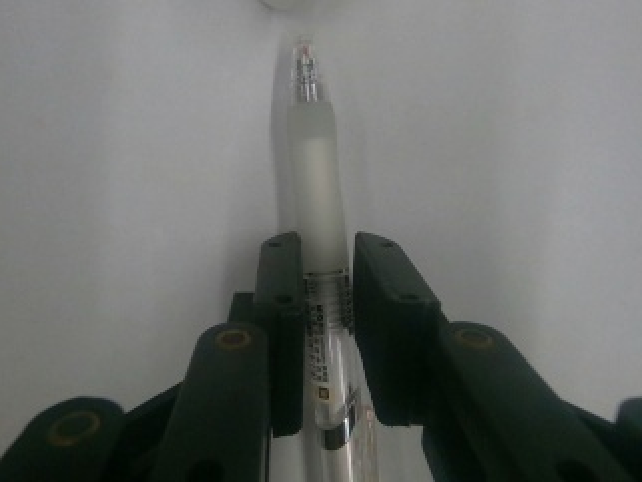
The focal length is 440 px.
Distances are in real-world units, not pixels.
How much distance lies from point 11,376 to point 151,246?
44mm

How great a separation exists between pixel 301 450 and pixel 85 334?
0.187ft

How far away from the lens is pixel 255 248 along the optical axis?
0.11 m

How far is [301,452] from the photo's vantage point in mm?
97

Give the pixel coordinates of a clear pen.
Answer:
[315,181]

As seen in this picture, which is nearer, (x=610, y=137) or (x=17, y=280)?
(x=17, y=280)

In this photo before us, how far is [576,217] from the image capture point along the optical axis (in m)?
0.13

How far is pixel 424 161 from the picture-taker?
118 millimetres

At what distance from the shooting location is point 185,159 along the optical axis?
10.2 centimetres

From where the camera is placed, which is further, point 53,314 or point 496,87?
point 496,87

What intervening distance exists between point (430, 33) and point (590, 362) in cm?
10.5

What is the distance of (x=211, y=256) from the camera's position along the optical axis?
0.10m

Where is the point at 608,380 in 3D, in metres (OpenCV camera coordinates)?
(0.085, 0.041, 0.137)

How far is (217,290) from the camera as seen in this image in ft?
0.35

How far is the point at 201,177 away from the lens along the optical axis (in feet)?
0.34

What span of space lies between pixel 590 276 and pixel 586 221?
16 mm

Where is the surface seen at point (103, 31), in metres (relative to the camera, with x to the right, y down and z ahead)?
(-0.050, -0.048, 0.096)
